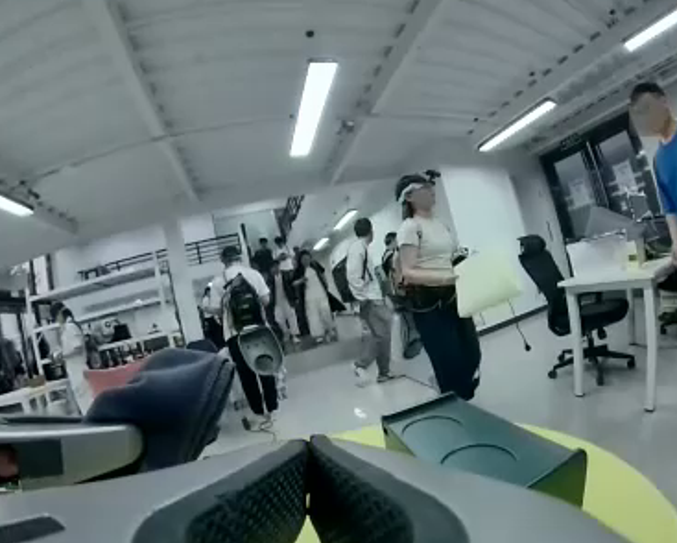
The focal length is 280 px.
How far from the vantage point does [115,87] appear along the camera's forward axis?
1595mm

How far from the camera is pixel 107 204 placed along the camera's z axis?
3.096 meters

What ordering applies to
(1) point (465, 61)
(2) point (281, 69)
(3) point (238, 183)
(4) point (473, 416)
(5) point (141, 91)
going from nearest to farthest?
(4) point (473, 416)
(5) point (141, 91)
(2) point (281, 69)
(1) point (465, 61)
(3) point (238, 183)

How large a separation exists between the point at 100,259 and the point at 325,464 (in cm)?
547.1

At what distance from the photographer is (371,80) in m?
2.518

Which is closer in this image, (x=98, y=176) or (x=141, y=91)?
(x=141, y=91)

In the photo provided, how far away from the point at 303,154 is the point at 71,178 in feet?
8.703

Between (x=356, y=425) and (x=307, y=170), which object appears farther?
(x=307, y=170)

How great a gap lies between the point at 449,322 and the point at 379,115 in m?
2.405

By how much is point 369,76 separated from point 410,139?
153.8cm

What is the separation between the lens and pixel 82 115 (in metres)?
1.650

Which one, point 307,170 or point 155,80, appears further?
point 307,170

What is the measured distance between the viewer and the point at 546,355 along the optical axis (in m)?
2.330

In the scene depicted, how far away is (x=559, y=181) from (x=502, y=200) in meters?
1.584

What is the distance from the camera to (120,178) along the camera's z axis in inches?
107.45

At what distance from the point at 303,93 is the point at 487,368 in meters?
2.890

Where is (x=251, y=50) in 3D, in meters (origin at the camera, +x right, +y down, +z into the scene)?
(-0.618, -1.717, 1.824)

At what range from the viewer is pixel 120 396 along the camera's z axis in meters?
0.133

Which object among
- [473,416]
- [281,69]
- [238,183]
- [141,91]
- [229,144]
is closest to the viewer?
[473,416]

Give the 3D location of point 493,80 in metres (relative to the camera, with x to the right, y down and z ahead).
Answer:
(1.796, -2.212, 2.760)

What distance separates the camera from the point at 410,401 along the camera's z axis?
7.246ft

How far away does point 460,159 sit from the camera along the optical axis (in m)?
4.047

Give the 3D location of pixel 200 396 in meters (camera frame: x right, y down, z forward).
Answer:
(-0.090, 0.081, 0.158)
